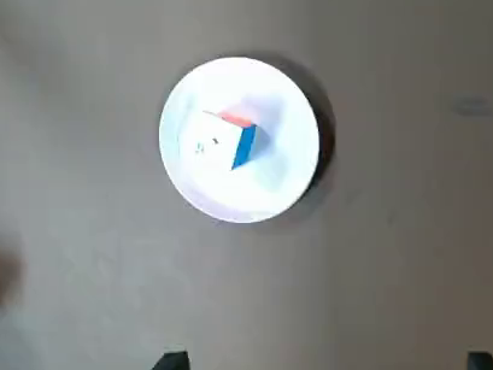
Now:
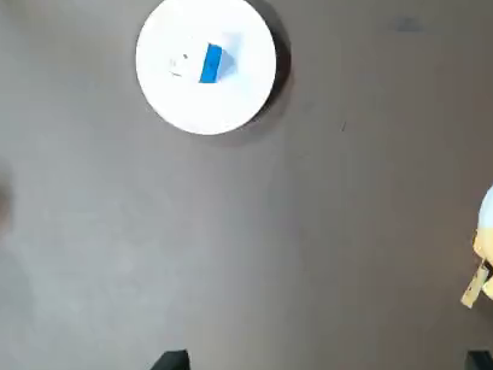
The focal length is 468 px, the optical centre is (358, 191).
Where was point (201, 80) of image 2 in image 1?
[233, 167]
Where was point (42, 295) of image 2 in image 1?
out of view
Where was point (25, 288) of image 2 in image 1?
[35, 369]
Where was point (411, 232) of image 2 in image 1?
[462, 338]
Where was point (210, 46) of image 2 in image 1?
[244, 130]
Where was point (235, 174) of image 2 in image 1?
[267, 264]
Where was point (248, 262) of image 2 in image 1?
[278, 358]
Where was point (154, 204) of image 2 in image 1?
[176, 290]
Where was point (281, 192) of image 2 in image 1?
[317, 286]
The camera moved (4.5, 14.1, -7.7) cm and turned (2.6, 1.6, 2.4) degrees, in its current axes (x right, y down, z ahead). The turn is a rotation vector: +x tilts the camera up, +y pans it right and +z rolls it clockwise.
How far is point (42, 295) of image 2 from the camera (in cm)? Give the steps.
Same point in image 1: out of view, so can't triangulate
Estimated depth ~ 66.3 cm
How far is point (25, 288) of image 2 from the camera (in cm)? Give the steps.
Same point in image 1: (35, 369)
Lens distortion: small
Without the rotation = (35, 369) rotated by (-2.6, -1.6, -2.4) degrees = (17, 412)
Shift in y = 412 - 288 = 124 px
Pixels from centre = 412 - 191 = 221 px
Depth = (focal length * move down - pixels from centre * move ahead) / shift = (468 * 14.1 - 221 * (-7.7)) / 124 = (6598.8 - (-1701.7)) / 124 = 8300.5 / 124 = 66.9 cm
